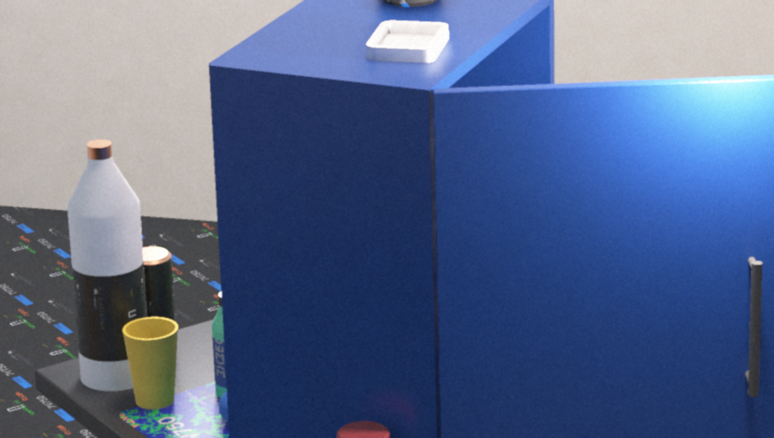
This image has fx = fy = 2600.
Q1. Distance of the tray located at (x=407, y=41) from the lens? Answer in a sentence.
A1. The image puts the tray located at (x=407, y=41) at a depth of 2.78 m.

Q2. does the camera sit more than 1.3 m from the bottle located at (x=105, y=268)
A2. Yes.

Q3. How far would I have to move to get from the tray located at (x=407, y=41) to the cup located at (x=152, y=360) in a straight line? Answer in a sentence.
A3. A string stretched from the tray located at (x=407, y=41) to the cup located at (x=152, y=360) would measure 0.60 m.

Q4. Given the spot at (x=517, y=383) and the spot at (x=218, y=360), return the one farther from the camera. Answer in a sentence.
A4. When the spot at (x=517, y=383) and the spot at (x=218, y=360) are compared by camera distance, the farther is the spot at (x=218, y=360).

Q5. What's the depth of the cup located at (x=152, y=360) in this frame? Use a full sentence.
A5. The camera's distance to the cup located at (x=152, y=360) comes out to 3.14 m.

